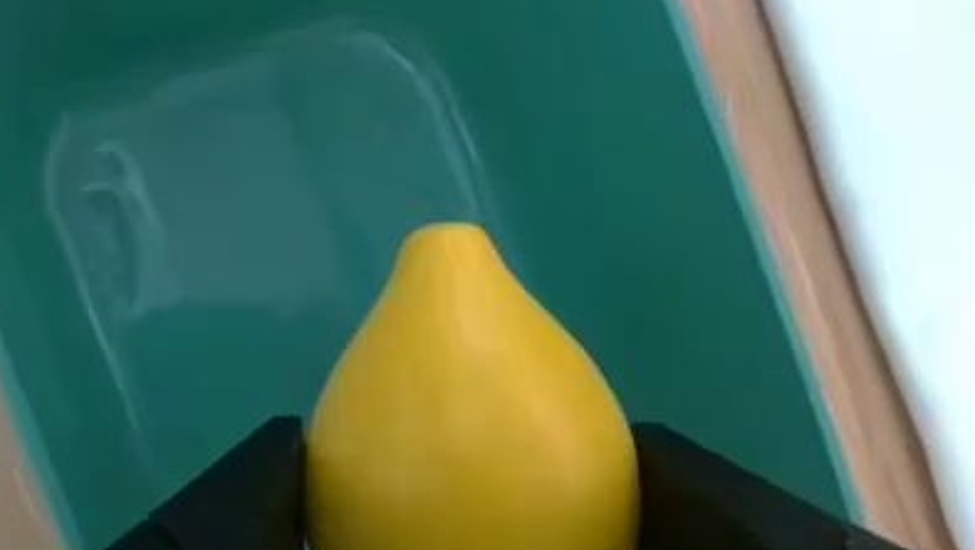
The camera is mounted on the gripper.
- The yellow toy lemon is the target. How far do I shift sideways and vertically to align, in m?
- 0.003m to the left, 0.010m up
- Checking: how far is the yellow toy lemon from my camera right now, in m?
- 0.091m
